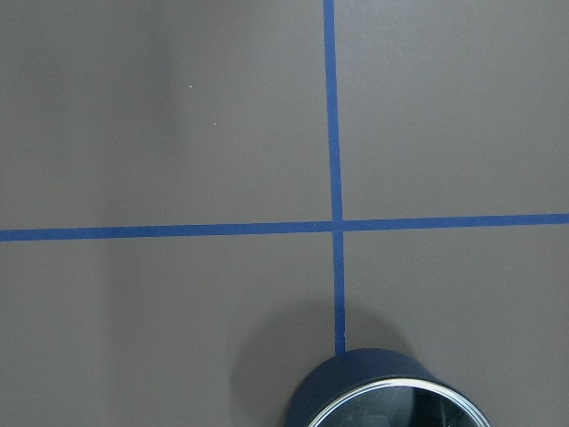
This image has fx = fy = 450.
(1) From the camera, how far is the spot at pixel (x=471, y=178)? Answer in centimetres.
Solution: 42.5 cm
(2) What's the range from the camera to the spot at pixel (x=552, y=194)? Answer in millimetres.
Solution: 426 mm
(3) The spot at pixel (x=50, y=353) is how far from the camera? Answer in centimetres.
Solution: 42.3 cm
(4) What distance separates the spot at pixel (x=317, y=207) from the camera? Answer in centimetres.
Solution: 42.4 cm
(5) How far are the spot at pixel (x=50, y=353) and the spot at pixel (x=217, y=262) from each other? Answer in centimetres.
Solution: 17.1 cm
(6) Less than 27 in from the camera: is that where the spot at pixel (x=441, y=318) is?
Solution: yes
